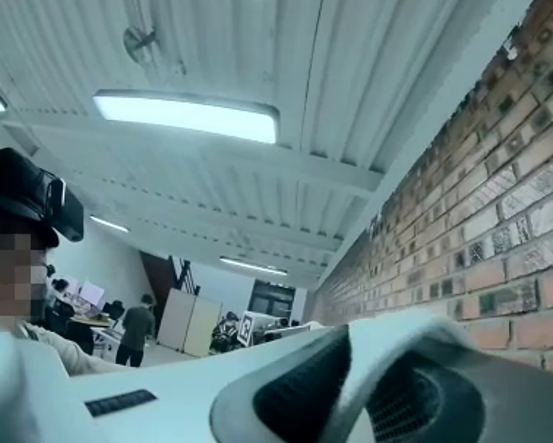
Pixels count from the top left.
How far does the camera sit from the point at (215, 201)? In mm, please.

2873 mm

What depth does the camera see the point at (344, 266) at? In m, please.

1.960 m

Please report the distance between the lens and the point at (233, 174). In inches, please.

87.2 in

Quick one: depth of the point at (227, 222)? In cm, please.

308.4 cm

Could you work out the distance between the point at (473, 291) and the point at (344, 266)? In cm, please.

167.4 cm

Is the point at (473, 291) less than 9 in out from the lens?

no

